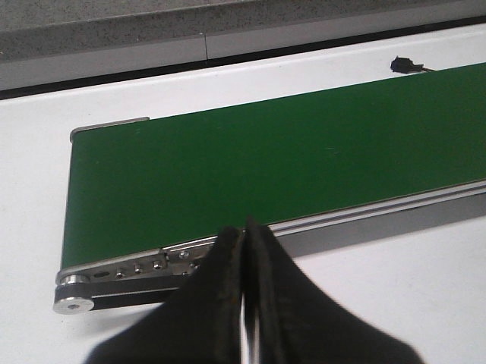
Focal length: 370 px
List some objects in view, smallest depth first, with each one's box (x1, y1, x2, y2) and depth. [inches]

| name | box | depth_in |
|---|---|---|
| small black object | [87, 220, 422, 364] | 2.6 |
| green rectangular board | [62, 64, 486, 268] | 13.1 |
| small black object | [390, 56, 434, 74] | 20.9 |

